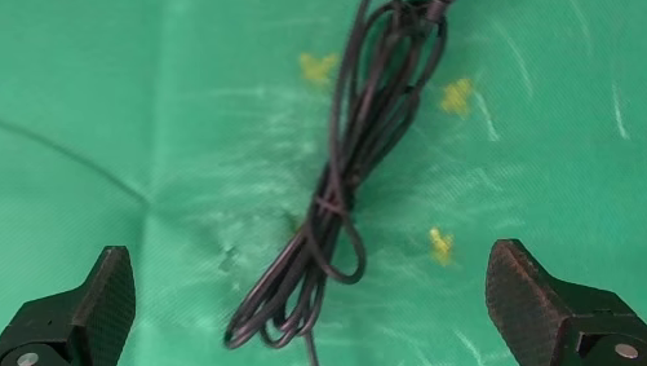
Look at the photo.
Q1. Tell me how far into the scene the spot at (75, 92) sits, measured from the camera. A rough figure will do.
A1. About 0.21 metres.

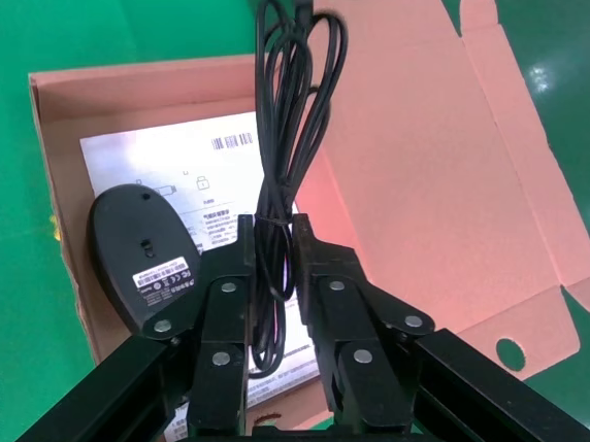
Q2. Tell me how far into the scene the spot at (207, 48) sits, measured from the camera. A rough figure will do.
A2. About 0.37 metres.

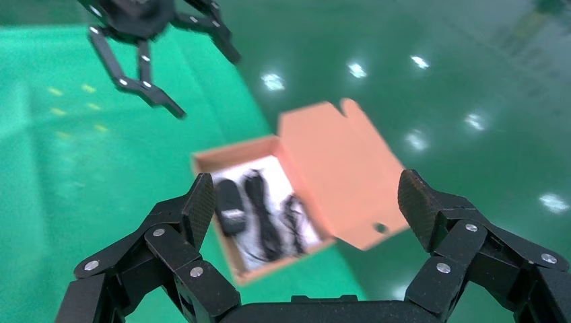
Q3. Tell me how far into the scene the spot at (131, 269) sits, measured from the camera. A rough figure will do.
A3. About 0.09 metres.

